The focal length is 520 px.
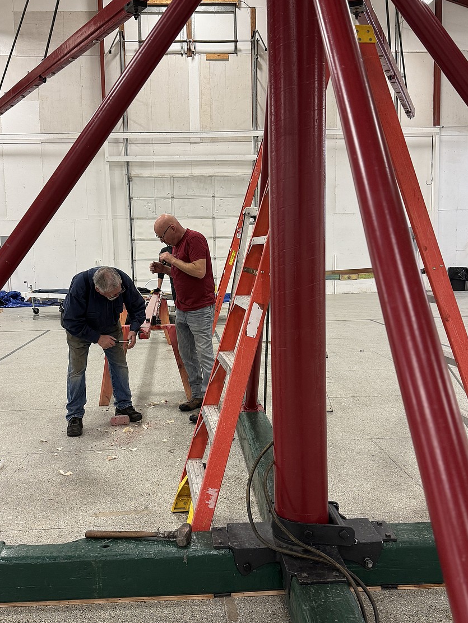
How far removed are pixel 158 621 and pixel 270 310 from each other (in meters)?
1.32

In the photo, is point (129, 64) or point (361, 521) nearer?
point (129, 64)

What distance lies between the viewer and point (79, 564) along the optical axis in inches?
80.3

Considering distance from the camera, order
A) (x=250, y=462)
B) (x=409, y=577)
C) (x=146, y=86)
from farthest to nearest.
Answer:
(x=146, y=86) > (x=250, y=462) > (x=409, y=577)

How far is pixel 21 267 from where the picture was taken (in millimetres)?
14658

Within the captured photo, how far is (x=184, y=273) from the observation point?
462 centimetres

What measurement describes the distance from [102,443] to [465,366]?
276 cm

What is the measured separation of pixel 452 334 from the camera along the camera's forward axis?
255cm

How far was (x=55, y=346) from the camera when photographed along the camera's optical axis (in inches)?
318

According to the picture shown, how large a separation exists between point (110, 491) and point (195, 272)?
1.98m

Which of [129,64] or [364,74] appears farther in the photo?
[129,64]

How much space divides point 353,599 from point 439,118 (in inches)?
653

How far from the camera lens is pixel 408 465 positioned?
3564 mm

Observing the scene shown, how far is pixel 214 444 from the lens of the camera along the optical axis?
7.53 feet

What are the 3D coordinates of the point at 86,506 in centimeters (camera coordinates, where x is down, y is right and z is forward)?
(116, -87, 303)

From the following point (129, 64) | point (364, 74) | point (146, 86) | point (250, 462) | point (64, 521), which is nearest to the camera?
point (364, 74)

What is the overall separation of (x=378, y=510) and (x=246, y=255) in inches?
63.3

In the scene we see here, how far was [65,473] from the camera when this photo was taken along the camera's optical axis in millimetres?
3500

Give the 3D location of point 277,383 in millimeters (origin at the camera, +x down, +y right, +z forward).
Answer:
(284, 169, 2053)

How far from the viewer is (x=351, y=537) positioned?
2.06 m

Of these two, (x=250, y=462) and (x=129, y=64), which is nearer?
(x=129, y=64)

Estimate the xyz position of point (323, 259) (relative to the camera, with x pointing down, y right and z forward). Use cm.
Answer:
(-19, 32, 193)

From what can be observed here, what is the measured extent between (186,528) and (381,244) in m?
1.60
